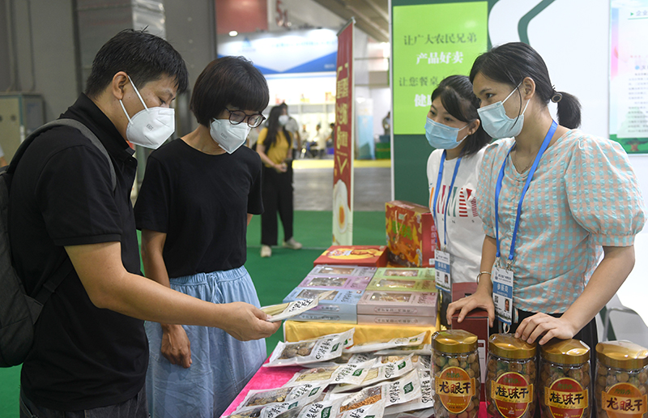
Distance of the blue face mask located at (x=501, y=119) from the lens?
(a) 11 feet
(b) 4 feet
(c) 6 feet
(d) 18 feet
c
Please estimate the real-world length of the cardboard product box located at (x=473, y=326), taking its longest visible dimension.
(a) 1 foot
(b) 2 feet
a
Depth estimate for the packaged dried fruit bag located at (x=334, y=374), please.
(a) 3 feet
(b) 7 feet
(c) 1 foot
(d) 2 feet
b
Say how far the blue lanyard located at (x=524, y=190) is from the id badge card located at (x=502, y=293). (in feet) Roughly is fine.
1 foot.
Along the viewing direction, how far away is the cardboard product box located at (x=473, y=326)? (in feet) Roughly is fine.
6 feet.
